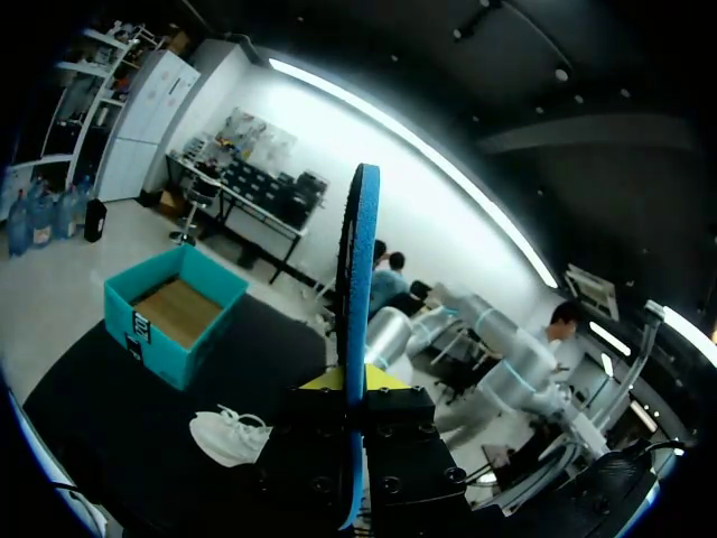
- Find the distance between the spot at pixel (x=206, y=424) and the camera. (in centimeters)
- 32.6 cm
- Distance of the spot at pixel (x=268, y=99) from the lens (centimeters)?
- 250.3 cm
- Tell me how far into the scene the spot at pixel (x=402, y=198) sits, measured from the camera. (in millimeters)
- 3118 mm
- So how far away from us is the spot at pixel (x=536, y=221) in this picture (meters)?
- 3.022 m
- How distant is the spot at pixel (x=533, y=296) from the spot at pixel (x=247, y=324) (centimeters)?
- 505.5 cm
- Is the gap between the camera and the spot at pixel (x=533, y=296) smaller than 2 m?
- no
